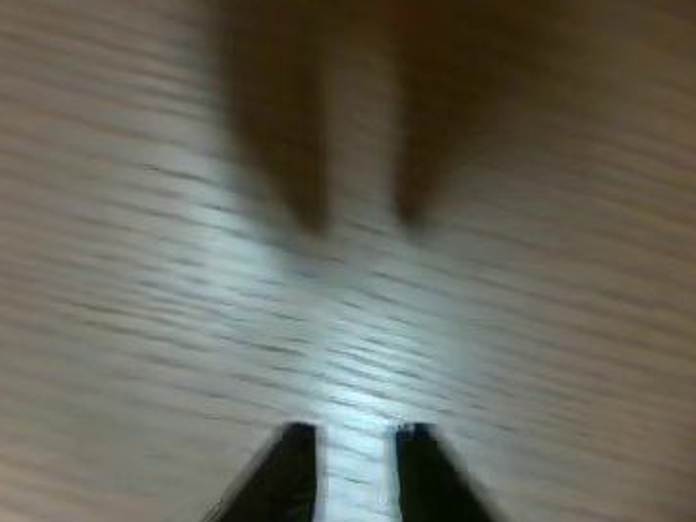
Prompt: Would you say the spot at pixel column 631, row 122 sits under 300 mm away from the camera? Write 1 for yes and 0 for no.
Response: 1

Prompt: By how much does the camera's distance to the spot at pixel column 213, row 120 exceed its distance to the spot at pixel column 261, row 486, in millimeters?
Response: 36 mm

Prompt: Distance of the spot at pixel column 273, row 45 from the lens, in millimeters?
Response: 104 mm

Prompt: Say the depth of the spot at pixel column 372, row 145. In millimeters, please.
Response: 110 mm

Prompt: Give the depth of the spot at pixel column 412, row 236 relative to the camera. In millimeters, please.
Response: 118 mm

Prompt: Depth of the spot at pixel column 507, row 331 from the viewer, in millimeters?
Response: 126 mm

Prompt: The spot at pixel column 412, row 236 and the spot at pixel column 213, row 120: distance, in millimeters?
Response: 42 mm

